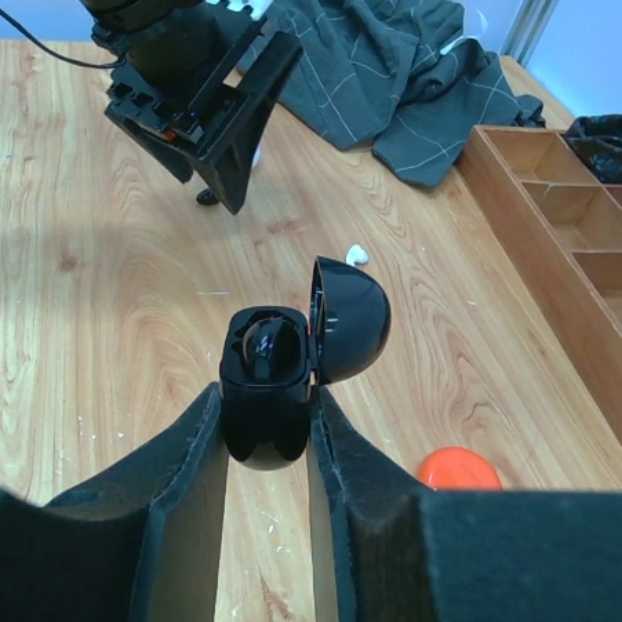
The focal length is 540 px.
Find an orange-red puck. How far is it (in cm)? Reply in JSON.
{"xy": [454, 468], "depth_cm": 30.4}
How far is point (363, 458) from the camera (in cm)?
9.3
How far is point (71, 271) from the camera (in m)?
0.38
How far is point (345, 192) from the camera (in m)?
0.48
